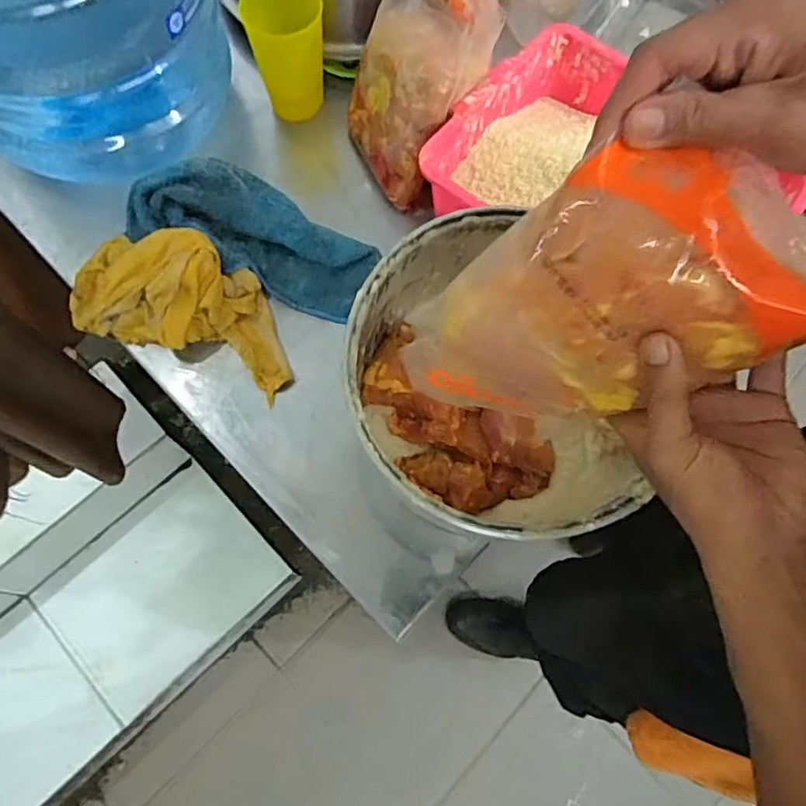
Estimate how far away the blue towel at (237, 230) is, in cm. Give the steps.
Endpoints: (132, 185), (364, 283)
Physical span ≈ 24.7 cm
Span in the image = √((364 - 132)² + (283 - 185)²) = 252 px
Focal length ≈ 610 px
Distance = focal length · physical span / span in the image = 610 · 24.7 / 252 = 59.8 cm
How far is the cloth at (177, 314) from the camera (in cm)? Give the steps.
Endpoints: (71, 290), (293, 374)
Physical span ≈ 21.7 cm
Span in the image = √((293 - 71)² + (374 - 290)²) = 237 px
Distance = focal length · physical span / span in the image = 610 · 21.7 / 237 = 55.9 cm
